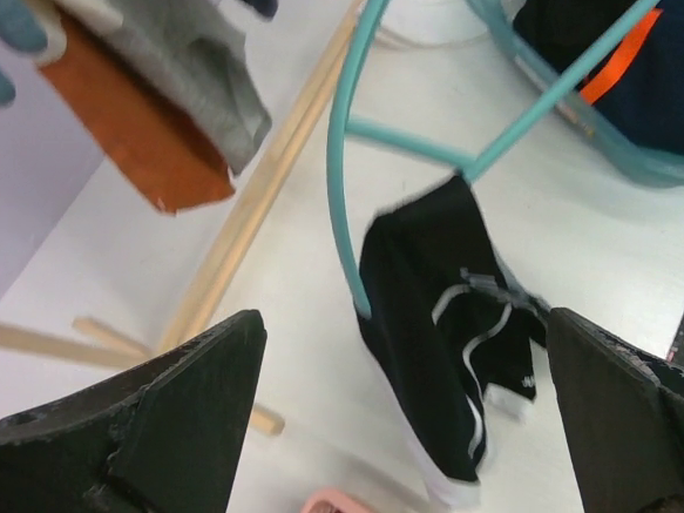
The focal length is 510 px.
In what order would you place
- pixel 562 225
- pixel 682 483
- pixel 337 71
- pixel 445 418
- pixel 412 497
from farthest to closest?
pixel 337 71 > pixel 562 225 > pixel 412 497 > pixel 445 418 > pixel 682 483

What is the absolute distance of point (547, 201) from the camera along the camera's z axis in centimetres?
50.4

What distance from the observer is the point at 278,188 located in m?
0.61

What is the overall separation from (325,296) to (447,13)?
37.4 centimetres

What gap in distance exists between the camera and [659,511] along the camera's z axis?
0.248 feet

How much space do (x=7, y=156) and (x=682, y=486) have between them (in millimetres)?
702

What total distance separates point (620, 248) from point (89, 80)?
17.72 inches

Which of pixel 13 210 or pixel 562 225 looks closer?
pixel 562 225

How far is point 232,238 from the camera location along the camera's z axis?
1.932ft

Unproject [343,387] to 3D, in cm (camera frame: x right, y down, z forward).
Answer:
(0.3, 12.9, 50.4)

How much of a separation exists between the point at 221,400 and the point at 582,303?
0.43m

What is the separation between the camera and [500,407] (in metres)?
0.45

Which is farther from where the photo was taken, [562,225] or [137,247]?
[137,247]

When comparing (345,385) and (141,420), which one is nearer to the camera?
(141,420)

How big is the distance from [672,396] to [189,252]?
585mm

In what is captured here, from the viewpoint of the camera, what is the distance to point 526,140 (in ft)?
1.75

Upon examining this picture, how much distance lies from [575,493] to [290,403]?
27.6 centimetres

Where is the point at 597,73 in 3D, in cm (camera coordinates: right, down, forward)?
(25.2, -18.1, 47.0)

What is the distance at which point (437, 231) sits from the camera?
0.20 m

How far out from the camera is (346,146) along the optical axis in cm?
60.1

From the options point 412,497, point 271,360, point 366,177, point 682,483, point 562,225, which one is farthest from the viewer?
point 366,177

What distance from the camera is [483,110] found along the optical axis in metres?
0.56

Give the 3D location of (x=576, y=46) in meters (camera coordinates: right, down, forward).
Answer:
(0.242, -0.217, 0.493)
